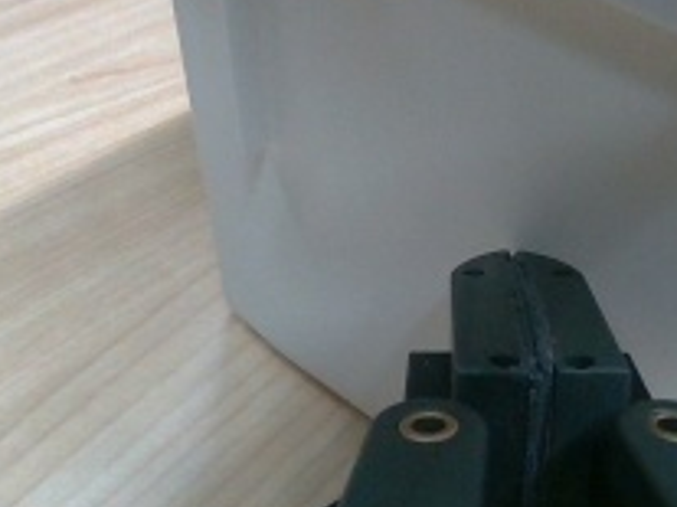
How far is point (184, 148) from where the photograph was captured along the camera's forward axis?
23.8 cm

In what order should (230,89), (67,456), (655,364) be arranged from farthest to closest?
(67,456)
(230,89)
(655,364)

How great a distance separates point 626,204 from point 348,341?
0.288 feet

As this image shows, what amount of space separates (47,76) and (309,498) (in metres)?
0.181

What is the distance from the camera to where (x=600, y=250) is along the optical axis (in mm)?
90

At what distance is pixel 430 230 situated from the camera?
0.373ft

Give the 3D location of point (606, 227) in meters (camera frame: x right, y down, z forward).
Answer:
(0.034, -0.003, 0.087)

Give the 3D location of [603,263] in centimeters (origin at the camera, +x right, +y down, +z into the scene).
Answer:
(3.5, 0.1, 9.0)

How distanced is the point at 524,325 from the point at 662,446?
0.023 metres

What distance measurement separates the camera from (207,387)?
17.5cm

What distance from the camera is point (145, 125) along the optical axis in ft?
0.804

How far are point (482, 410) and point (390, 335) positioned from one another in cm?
6.9

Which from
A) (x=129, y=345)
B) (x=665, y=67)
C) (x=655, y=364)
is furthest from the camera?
(x=129, y=345)

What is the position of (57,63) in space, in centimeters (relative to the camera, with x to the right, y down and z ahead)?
(-9.6, -6.6, 26.8)

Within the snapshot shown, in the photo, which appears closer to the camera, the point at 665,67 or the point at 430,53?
the point at 665,67

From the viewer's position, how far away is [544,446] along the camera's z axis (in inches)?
2.99

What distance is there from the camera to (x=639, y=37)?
0.073 m

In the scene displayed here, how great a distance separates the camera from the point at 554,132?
0.086 metres

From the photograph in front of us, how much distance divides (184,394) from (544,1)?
12.7 centimetres

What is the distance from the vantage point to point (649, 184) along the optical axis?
0.080m

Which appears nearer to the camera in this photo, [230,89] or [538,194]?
[538,194]

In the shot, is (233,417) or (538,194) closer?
(538,194)

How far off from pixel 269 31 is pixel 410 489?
0.076 meters
